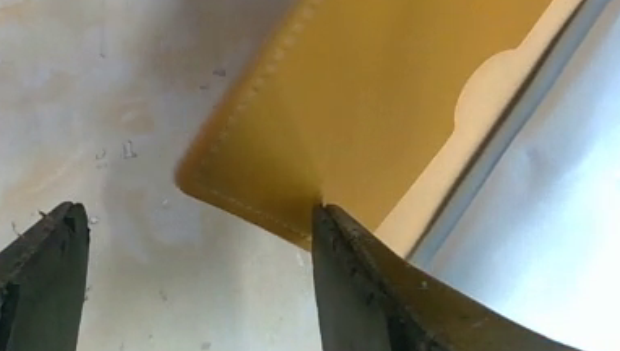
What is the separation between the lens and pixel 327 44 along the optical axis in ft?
0.448

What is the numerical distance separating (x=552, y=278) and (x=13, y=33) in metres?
0.138

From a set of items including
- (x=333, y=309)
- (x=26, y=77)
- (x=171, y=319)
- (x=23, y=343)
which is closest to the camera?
(x=23, y=343)

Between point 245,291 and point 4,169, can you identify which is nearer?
point 4,169

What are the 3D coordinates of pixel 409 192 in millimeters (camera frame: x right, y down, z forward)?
(22, 4, 168)

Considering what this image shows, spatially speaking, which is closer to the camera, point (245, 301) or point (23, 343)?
point (23, 343)

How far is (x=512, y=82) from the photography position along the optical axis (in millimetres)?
174

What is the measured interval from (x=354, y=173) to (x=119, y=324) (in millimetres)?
70

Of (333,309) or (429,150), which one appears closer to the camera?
(333,309)

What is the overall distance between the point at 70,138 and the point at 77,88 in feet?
0.039

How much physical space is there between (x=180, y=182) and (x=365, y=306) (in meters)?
0.045

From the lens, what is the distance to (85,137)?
0.524ft

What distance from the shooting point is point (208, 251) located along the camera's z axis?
17.4cm

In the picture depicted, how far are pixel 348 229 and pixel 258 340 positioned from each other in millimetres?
65

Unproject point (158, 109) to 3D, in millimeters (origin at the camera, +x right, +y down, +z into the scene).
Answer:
(-36, -16, 163)

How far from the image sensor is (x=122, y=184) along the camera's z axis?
0.165 meters

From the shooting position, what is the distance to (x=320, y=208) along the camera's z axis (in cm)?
14.5

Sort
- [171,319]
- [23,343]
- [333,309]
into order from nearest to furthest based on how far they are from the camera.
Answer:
[23,343], [333,309], [171,319]

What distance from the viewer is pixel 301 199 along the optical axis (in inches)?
5.78

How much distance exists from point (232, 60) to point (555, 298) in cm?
9.4

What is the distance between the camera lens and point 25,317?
0.299 ft

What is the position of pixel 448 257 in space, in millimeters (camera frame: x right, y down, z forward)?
(33, 20, 182)

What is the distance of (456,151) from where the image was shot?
0.173 m
